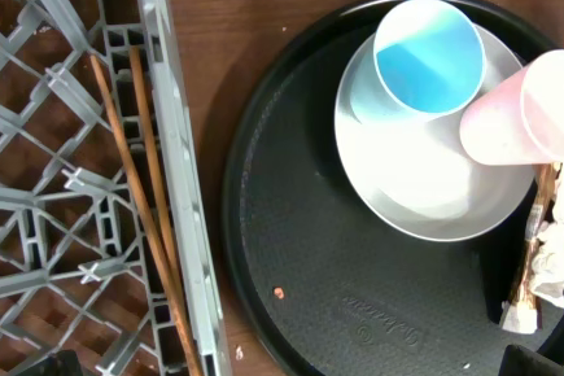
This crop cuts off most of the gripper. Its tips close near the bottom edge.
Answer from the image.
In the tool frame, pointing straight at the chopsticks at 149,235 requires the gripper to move down.
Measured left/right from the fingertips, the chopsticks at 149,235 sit 10.0 cm left.
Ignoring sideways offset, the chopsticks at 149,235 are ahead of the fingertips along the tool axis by 18.8 cm.
